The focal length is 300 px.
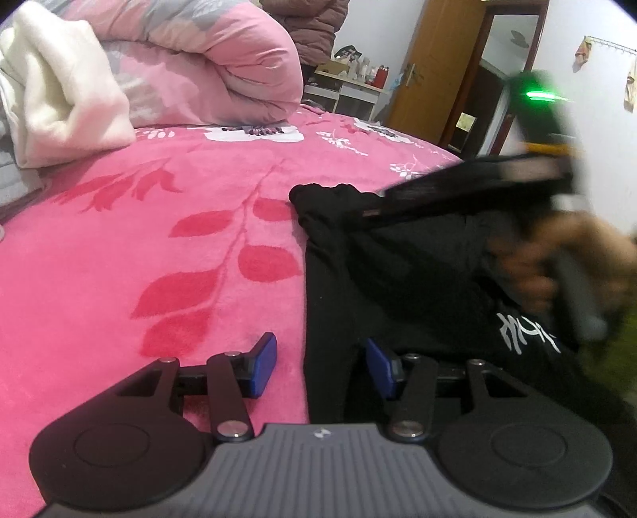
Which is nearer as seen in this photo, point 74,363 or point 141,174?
point 74,363

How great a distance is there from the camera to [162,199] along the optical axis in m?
0.246

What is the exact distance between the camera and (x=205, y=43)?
362 millimetres

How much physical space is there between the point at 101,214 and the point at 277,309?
0.604ft

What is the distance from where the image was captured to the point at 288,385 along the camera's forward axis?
0.136m

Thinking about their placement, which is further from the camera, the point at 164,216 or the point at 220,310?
the point at 164,216

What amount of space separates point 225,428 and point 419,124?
2.571 meters

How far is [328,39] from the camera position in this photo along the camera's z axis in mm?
1049

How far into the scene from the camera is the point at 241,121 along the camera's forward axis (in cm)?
50.7

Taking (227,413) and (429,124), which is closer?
(227,413)

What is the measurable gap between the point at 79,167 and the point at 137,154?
0.084 m

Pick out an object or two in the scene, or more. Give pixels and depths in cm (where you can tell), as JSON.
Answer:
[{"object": "white fleece garment", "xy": [60, 92]}, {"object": "rolled pink quilt", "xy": [199, 72], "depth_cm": 41.1}, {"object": "small dresser", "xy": [346, 92], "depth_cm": 179.4}, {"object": "wooden door", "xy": [438, 72], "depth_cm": 184.7}, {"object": "pink bedspread", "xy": [139, 239], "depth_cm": 19.4}]

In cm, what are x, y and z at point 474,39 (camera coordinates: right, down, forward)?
(138.1, -208.2, 176.3)

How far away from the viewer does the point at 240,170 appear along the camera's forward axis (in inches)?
13.19

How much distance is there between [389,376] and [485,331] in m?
0.142

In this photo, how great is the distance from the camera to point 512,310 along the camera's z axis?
9.15 inches

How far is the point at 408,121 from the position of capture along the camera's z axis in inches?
80.73

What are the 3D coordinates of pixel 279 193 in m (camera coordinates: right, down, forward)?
(-0.044, -0.084, 0.308)
